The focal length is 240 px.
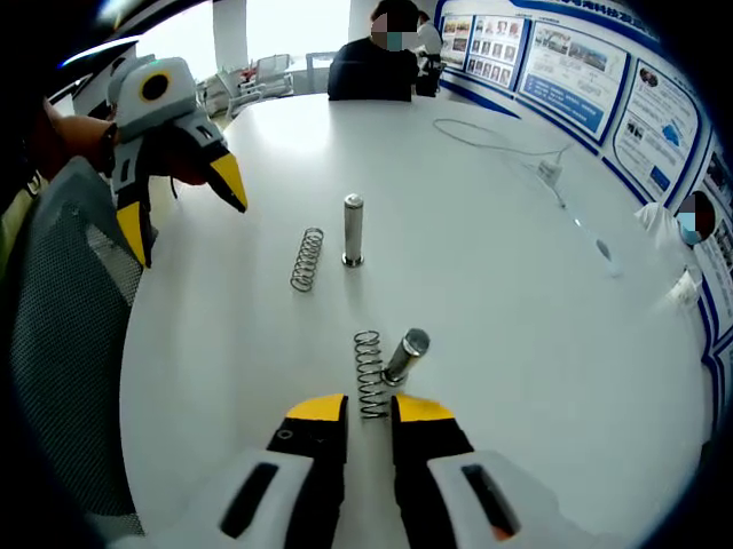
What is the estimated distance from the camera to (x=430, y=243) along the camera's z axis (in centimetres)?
20.2

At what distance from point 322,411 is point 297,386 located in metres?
0.044

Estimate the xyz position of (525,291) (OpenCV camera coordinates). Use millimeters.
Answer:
(135, 8, 181)

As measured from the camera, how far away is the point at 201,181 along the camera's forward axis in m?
0.164

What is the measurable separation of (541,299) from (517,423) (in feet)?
0.371

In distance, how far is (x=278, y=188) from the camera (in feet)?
0.784

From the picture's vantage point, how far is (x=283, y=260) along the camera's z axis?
182 millimetres

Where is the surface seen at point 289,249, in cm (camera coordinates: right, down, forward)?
(-6.7, -2.7, 18.8)

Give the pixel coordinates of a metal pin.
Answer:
(403, 355)

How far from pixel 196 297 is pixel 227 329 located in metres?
0.046

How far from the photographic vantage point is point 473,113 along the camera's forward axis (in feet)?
1.777

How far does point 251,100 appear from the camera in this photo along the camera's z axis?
1589 millimetres

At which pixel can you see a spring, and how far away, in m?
(369,368), 0.139 m

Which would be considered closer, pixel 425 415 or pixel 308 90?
pixel 425 415

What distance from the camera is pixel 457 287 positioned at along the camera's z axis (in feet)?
0.582

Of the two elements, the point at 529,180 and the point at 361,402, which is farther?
the point at 529,180

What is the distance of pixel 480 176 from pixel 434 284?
213 mm

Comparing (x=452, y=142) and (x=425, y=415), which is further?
(x=452, y=142)

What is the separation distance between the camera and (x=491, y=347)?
150 millimetres
